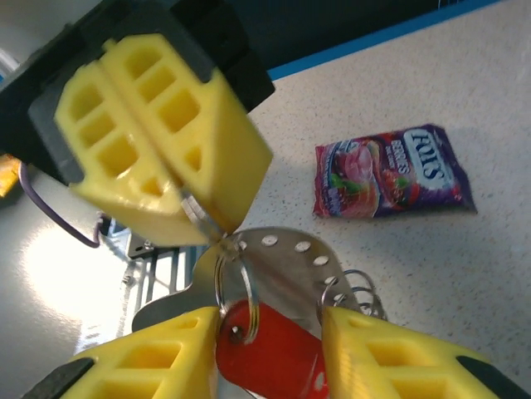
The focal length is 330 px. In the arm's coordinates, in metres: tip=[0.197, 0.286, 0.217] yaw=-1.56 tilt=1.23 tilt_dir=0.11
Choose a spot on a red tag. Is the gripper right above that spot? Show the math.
Red tag: at (270, 353)
Going straight down, the gripper lands at: (271, 323)
Error right in the image ≈ -0.001 m
Error up in the image ≈ -0.006 m
Image right, in the arm's axes = (cos(yaw), sin(yaw)) = (cos(-1.56), sin(-1.56)) = (0.011, -1.000)
Image up, in the arm's axes = (-sin(yaw), cos(yaw)) = (1.000, 0.011)
Move = error right × image right + error up × image up = -0.001 × (0.011, -1.000) + (-0.006) × (1.000, 0.011) = (-0.006, 0.001) m
Target = tip + move = (0.197, 0.286) + (-0.006, 0.001) = (0.191, 0.287) m
Length of the move = √((-0.006)² + 0.001²) = 0.006 m
Lined up (within 0.02 m)? 0.006 < 0.02, so yes
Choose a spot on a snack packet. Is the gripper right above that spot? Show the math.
Snack packet: at (390, 170)
Going straight down, the gripper lands at: (271, 323)
Error right in the image ≈ 0.087 m
Error up in the image ≈ 0.229 m
Image right, in the arm's axes = (cos(yaw), sin(yaw)) = (cos(-1.56), sin(-1.56)) = (0.011, -1.000)
Image up, in the arm's axes = (-sin(yaw), cos(yaw)) = (1.000, 0.011)
Move = error right × image right + error up × image up = 0.087 × (0.011, -1.000) + 0.229 × (1.000, 0.011) = (0.230, -0.084) m
Target = tip + move = (0.197, 0.286) + (0.230, -0.084) = (0.427, 0.202) m
Length of the move = √(0.230² + (-0.084)²) = 0.245 m
Lined up (within 0.02 m)? 0.245 ≥ 0.02, so no
